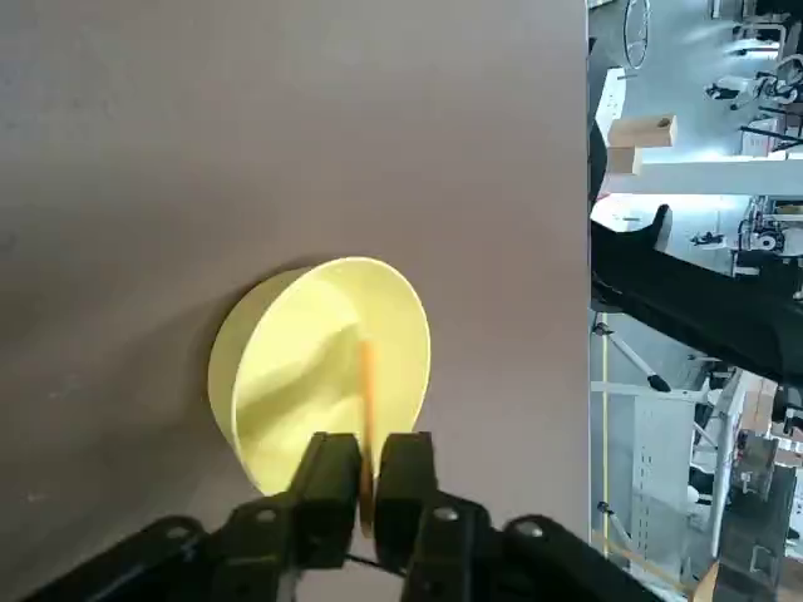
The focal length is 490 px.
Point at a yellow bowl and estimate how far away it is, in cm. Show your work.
Pixel: (285, 350)
Endpoints: (210, 401), (429, 343)
Span in the image = √((429 - 210)² + (401 - 343)²) = 227 px
Real span ≈ 11.4 cm
Distance = focal length · real span / span in the image = 490 · 11.4 / 227 = 24.6 cm
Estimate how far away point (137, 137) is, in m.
0.186
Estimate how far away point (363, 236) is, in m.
0.282
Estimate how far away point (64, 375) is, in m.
0.181
